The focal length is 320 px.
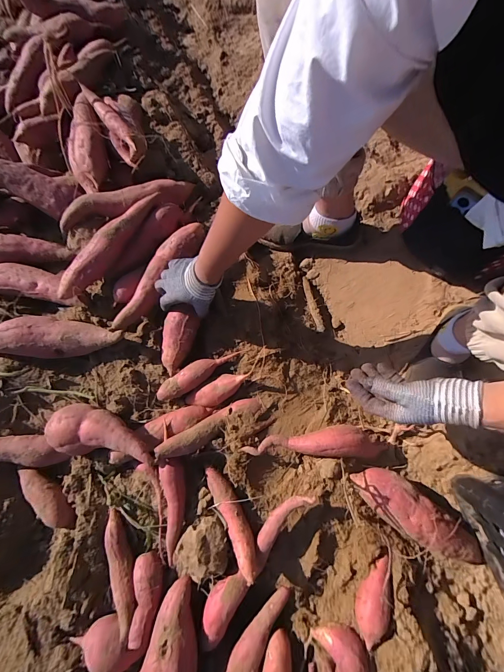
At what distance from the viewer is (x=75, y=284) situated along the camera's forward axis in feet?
1.92

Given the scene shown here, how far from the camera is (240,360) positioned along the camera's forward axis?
2.018ft

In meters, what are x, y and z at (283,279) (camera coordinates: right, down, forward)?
(0.068, -0.121, 0.683)

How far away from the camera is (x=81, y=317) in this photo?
2.059 ft

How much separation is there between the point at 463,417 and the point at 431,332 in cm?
29.5

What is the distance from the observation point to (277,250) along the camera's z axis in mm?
707

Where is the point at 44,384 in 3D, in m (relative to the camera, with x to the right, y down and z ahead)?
(-0.396, 0.093, 0.617)

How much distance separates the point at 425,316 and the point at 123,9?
40.10 inches

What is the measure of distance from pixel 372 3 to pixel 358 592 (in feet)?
2.23

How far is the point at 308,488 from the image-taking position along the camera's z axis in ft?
1.78

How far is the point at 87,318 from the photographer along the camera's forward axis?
2.056 ft

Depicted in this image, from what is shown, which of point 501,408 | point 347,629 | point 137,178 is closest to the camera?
point 501,408

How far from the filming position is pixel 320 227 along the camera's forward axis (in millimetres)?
624

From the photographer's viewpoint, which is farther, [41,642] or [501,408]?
[41,642]

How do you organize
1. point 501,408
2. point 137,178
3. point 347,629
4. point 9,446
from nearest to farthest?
point 501,408
point 347,629
point 9,446
point 137,178

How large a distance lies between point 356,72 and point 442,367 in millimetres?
485

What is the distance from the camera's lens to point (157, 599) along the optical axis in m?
0.51

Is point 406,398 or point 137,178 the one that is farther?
point 137,178

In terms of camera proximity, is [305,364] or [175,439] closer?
[175,439]

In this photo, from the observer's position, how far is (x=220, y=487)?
54.1 centimetres

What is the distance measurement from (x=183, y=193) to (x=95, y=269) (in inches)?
9.55

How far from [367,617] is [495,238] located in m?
0.56

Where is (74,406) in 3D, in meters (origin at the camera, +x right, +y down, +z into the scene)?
(-0.310, 0.124, 0.562)
